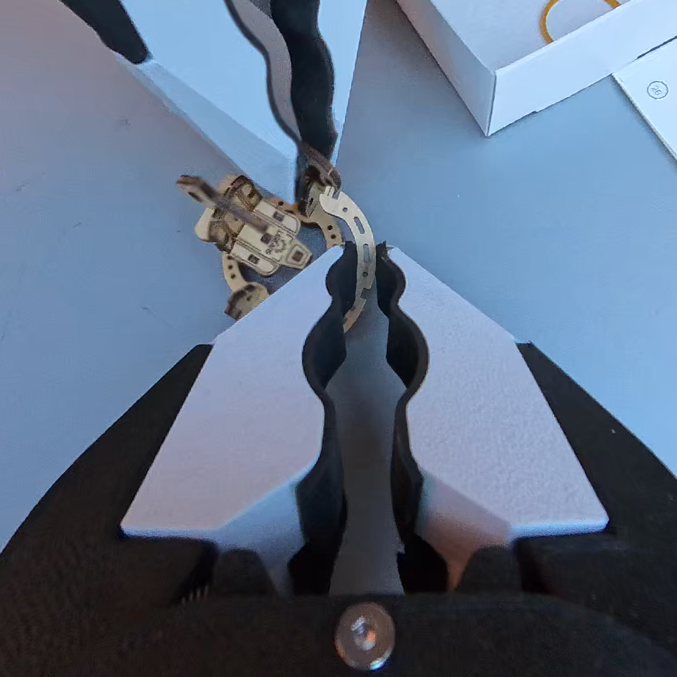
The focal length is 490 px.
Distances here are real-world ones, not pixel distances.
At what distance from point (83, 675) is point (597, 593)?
55 millimetres

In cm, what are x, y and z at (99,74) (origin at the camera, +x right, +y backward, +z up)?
(-9.5, -19.7, 10.8)

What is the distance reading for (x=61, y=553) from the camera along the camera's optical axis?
0.067 m

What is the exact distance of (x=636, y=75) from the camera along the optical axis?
150 millimetres

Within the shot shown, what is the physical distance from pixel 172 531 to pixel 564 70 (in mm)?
156

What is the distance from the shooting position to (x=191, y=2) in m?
0.087

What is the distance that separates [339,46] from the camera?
0.114 m

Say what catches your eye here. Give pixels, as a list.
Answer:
- thin wooden ring [363,255]

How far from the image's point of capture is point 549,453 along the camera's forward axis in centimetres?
7.4

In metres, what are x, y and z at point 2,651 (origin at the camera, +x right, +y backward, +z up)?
(-0.035, -0.059, -0.032)

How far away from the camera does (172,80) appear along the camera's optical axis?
0.095m

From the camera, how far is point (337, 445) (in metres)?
0.084

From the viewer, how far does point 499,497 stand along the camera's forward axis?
2.71 inches
